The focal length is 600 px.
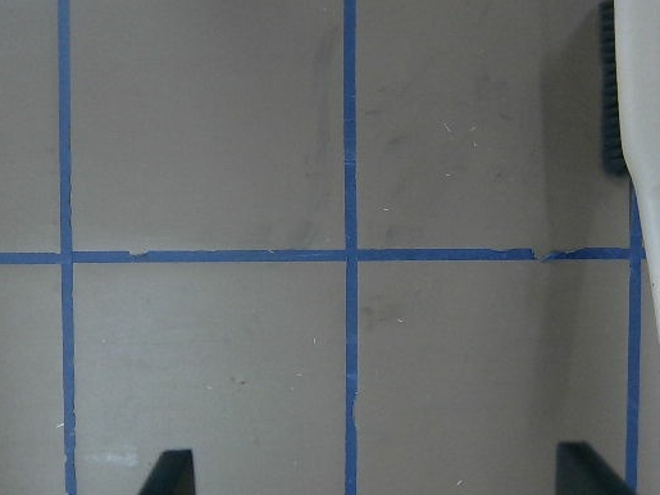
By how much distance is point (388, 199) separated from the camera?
1.636ft

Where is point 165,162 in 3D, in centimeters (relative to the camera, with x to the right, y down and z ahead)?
(-13.9, -7.2, 50.2)

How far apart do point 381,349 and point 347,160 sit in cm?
16.1

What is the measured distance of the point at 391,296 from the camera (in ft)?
1.647

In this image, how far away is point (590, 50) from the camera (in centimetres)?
48.9

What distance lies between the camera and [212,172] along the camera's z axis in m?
0.501

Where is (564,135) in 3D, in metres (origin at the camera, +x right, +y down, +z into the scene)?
(0.194, -0.093, 0.492)

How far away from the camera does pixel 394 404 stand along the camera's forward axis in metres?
0.506

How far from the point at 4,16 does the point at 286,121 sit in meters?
0.256

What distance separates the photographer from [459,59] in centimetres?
49.2

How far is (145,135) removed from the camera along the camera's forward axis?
0.501 metres

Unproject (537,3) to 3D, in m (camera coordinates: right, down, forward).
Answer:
(0.170, -0.201, 0.488)

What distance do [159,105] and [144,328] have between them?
0.623 feet

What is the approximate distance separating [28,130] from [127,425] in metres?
0.266

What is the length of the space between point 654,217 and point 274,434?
34.5cm

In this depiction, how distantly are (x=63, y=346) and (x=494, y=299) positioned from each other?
1.213ft

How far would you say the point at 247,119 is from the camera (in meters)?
0.499

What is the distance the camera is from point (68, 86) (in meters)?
0.501
